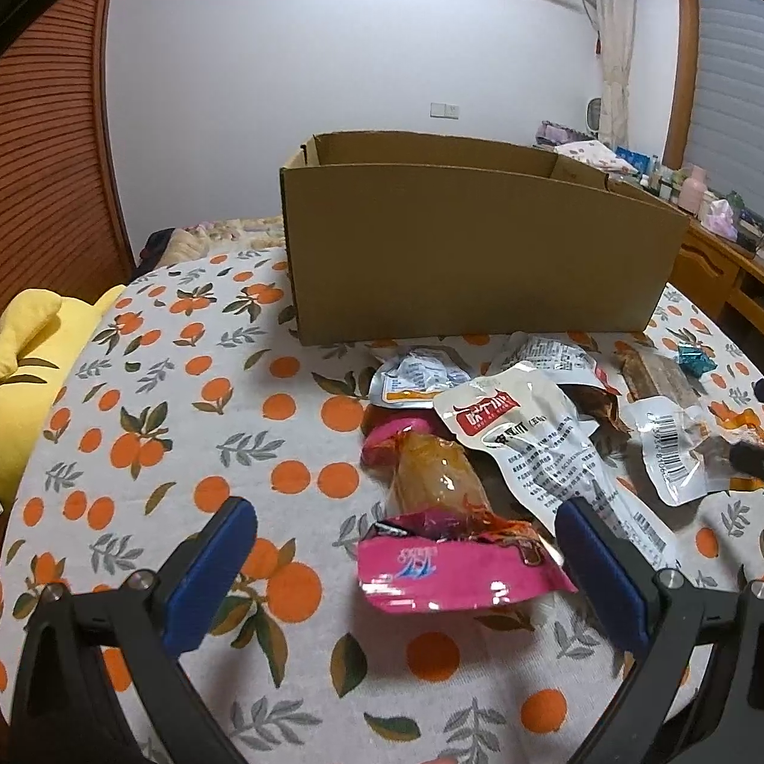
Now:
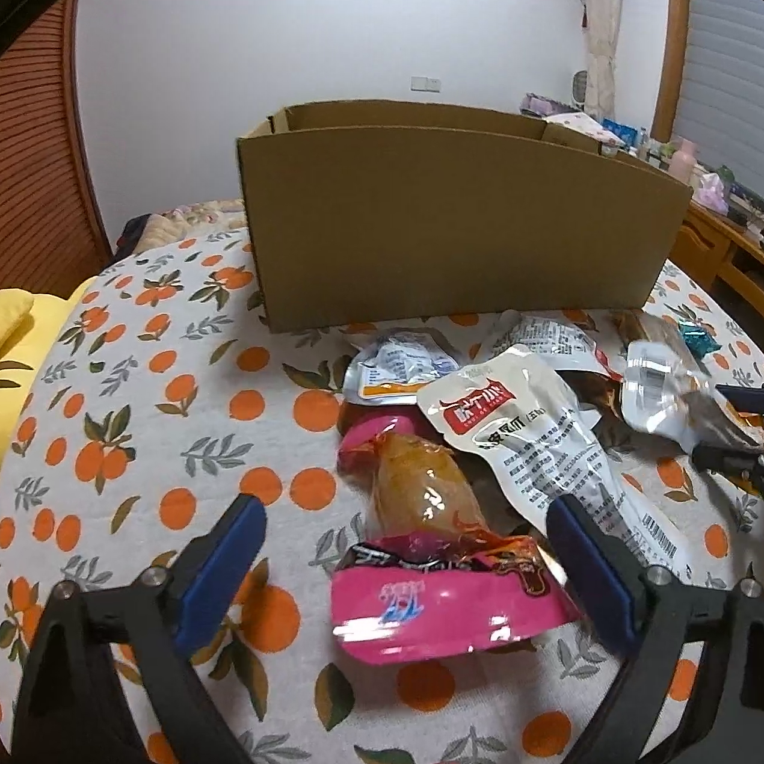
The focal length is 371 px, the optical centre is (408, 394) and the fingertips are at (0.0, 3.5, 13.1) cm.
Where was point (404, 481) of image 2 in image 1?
[421, 468]
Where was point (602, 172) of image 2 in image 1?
[604, 206]
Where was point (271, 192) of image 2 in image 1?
[309, 219]
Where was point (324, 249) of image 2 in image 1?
[354, 272]
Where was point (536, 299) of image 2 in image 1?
[543, 322]
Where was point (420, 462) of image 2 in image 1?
[435, 453]
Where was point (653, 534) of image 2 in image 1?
[643, 529]
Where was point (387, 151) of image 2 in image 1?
[411, 188]
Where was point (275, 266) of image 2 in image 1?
[309, 285]
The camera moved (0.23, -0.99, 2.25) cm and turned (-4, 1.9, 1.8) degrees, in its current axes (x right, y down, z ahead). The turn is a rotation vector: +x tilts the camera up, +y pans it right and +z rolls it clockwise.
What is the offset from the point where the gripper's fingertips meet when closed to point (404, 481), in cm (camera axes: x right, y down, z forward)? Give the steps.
In image 1: (421, 468)
Lens distortion: small
With the camera's turn undone = (421, 468) rotated by (4, -1.9, -1.8) degrees = (410, 441)
Disparity in y = 441 - 481 = -40 px
Pixels from centre = 441 - 394 = 47 px
Depth = (focal length * move down - pixels from centre * move ahead) / disparity = (371 * (-0.99) - 47 * 2.25) / (-40) = (-367.29 - 105.75) / (-40) = -473.04 / (-40) = 11.8 cm
Right of the camera = (x - centre x) * depth / focal length = (404 - 408) * 11.8 / 371 = -0.1 cm
Down from the camera = (y - centre y) * depth / focal length = (481 - 394) * 11.8 / 371 = 2.8 cm
Offset = (right, down, depth) - fingertips = (-0.1, 2.8, 11.8) - (0.0, 3.5, 13.1) = (-0.1, -0.7, -1.3) cm
Between the fingers? yes
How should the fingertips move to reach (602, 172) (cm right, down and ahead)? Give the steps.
In image 1: (604, 206)
Lens distortion: too large to triangulate
Depth ~ 16.7 cm
Right of the camera ~ 11.4 cm
Down from the camera ~ -13.1 cm
Offset = (right, down, depth) - fingertips = (11.4, -13.1, 16.7) - (0.0, 3.5, 13.1) = (11.4, -16.6, 3.6) cm
Between the fingers? no
